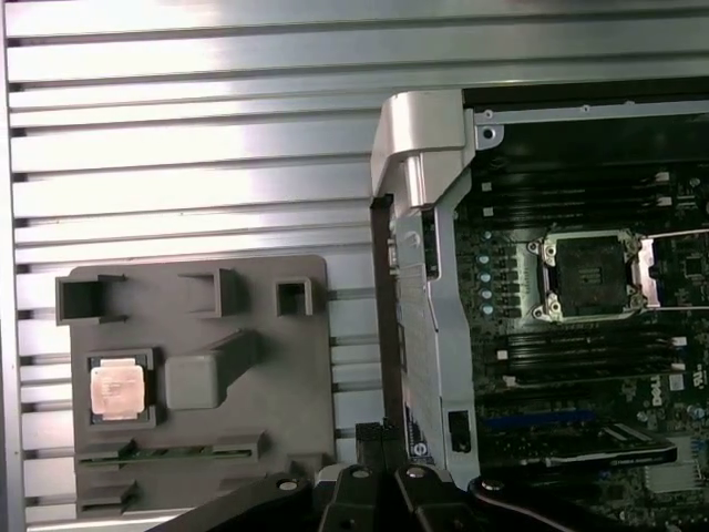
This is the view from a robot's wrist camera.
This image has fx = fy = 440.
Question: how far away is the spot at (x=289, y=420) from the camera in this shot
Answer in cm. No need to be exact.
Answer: 37

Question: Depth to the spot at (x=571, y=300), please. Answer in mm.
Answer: 366

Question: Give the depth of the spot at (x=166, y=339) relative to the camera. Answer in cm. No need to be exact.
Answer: 37

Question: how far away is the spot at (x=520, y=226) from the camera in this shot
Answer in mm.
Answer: 367

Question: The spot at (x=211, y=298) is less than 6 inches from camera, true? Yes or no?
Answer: no

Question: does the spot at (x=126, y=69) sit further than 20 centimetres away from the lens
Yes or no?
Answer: yes

